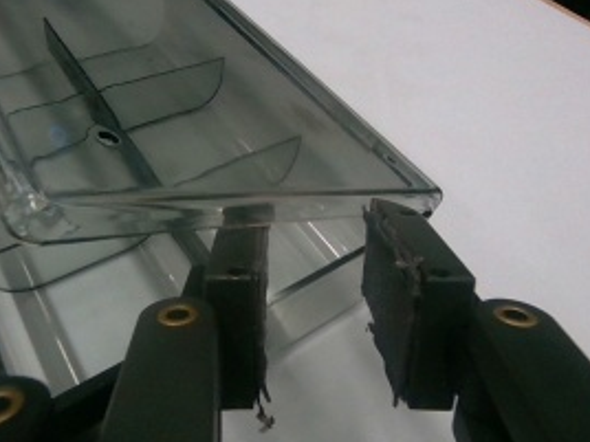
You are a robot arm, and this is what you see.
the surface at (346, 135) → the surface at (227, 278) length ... 102 mm.
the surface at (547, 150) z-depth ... 261 mm.
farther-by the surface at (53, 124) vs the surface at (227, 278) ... 120 mm.
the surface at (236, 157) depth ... 209 mm.
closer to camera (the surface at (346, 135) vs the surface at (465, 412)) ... The surface at (465, 412).
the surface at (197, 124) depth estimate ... 218 mm.
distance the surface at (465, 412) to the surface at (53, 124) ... 190 mm.
